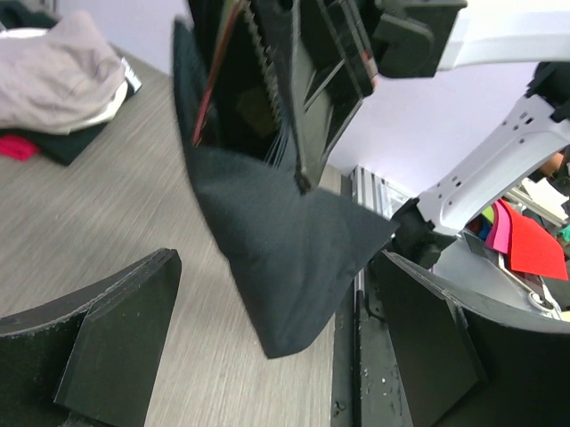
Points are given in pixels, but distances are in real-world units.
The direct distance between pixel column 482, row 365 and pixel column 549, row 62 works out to 44.6 cm.
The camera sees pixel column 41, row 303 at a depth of 32.8 cm.
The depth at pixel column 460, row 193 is 45.9 cm.
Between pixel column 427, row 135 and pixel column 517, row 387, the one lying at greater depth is pixel column 427, row 135.
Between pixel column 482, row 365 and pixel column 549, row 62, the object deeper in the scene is pixel column 549, row 62.
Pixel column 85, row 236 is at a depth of 39.4 cm.
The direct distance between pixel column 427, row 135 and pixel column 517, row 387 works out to 78.1 cm.
